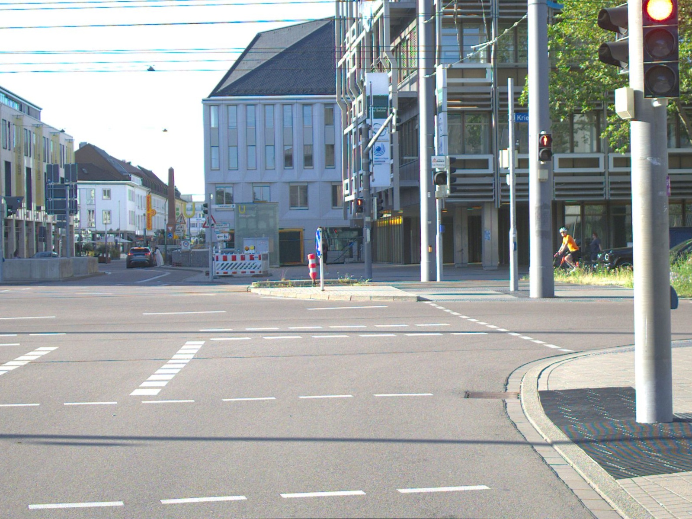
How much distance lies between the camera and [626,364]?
646 inches

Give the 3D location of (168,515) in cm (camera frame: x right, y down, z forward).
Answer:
(-95, 137, 798)

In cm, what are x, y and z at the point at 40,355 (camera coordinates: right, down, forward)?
(-373, 117, 1813)

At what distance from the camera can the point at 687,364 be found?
53.2ft

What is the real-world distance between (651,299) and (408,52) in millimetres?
48442

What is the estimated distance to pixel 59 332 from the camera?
22.0m

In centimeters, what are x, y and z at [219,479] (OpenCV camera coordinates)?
(-78, 135, 914)

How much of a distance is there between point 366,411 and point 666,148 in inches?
2251

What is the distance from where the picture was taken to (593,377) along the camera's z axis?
15.0 m

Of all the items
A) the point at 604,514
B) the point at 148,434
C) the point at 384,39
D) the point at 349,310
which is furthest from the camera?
the point at 384,39

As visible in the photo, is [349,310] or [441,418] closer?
[441,418]

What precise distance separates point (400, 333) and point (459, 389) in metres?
7.60

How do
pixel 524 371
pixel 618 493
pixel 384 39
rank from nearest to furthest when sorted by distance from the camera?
pixel 618 493 < pixel 524 371 < pixel 384 39

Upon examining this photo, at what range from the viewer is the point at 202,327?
23.2m

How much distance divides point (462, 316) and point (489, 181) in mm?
41369

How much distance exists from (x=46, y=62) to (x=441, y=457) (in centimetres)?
2853

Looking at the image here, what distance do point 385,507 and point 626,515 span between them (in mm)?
1319

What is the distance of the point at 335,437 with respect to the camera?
35.7 feet

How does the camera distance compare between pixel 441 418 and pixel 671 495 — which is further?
pixel 441 418

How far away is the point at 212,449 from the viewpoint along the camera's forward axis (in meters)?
10.4

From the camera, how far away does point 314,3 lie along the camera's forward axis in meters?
34.3

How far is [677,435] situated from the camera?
35.6ft

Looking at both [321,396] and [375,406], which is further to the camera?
[321,396]
